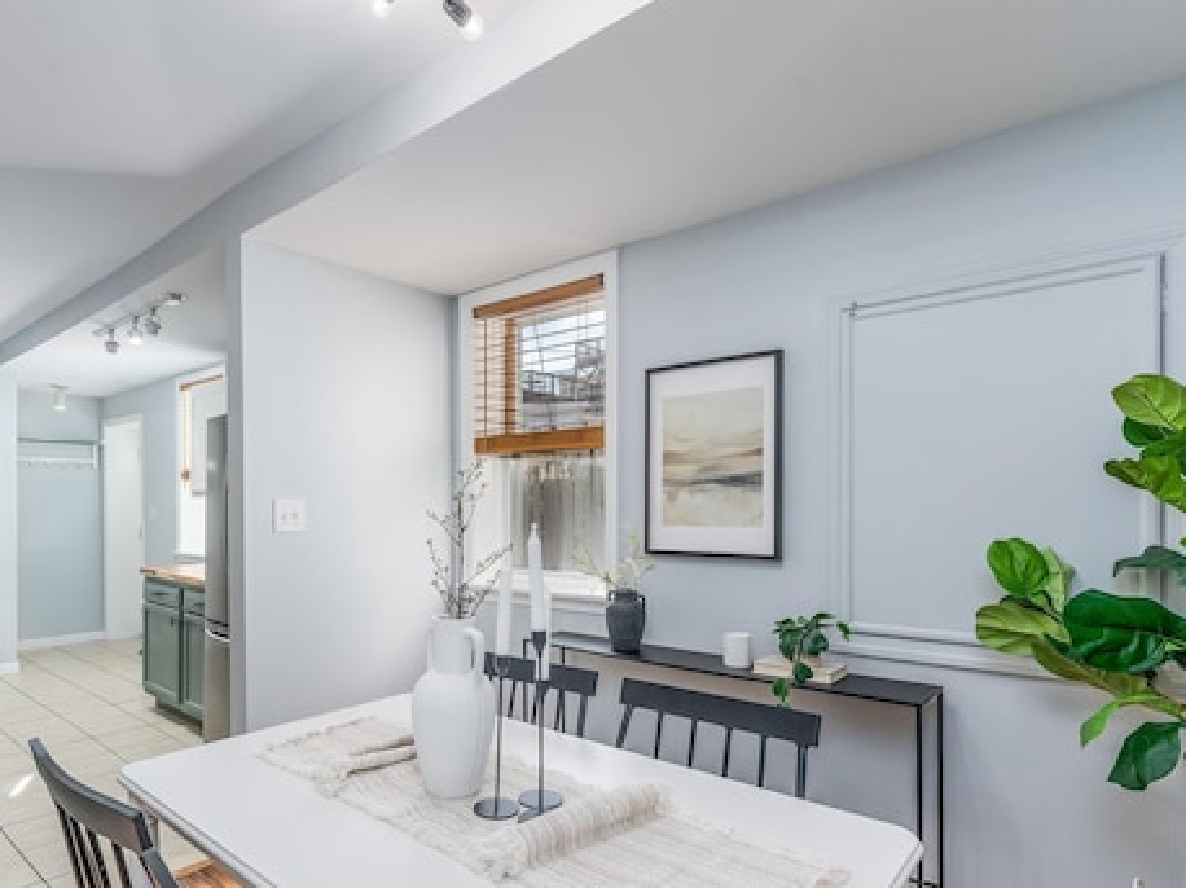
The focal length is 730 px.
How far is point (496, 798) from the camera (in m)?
1.390
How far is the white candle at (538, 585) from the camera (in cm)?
133.4
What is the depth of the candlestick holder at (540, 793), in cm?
138.1
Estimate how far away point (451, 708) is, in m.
1.436
